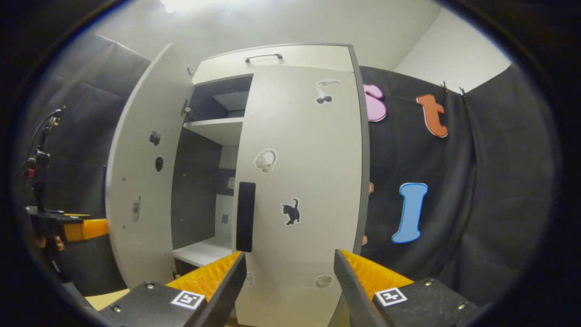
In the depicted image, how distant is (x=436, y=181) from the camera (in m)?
0.603

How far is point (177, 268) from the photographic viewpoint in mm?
385

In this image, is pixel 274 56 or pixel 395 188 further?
pixel 395 188

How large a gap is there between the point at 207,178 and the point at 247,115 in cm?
37.9

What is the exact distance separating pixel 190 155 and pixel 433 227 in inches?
42.82

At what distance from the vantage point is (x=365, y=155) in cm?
36.4

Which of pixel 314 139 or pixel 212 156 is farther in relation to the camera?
pixel 212 156

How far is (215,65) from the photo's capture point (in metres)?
0.483

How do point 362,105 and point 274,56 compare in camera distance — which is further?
point 274,56

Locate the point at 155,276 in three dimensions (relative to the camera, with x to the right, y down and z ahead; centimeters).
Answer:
(-37.3, 33.8, 28.1)

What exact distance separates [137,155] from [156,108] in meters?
0.144

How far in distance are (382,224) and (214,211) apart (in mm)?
743

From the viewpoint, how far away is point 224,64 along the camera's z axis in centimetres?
47.9

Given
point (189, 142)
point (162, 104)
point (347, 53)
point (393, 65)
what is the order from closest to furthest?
1. point (162, 104)
2. point (347, 53)
3. point (189, 142)
4. point (393, 65)

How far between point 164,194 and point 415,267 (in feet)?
3.771

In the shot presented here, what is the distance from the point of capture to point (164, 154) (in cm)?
39.1

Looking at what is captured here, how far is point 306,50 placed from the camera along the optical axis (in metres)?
0.444

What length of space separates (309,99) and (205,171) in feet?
1.545

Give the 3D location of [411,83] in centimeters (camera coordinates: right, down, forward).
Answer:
(61.0, -48.2, 66.8)

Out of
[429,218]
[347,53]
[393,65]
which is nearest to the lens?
[347,53]

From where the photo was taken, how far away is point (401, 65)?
4.285 ft

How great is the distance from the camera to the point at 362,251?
696 mm

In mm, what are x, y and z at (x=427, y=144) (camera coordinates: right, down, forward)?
(615, -114, 626)
